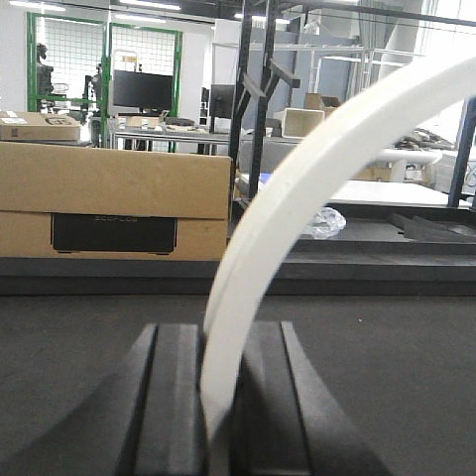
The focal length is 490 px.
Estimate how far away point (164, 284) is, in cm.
97.9
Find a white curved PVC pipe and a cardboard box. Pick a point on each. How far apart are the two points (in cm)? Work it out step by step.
White curved PVC pipe: at (386, 111), depth: about 7.7 cm
Cardboard box: at (66, 202), depth: about 91.9 cm
Difference in the image plane: about 29.6 cm
Depth difference = 91.9 - 7.7 = 84.2 cm
Distance = sqrt(difference in the image plane^2 + depth difference^2) = sqrt(29.6^2 + 84.2^2) = 89.3 cm
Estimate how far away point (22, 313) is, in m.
0.863
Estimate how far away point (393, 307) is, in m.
1.026
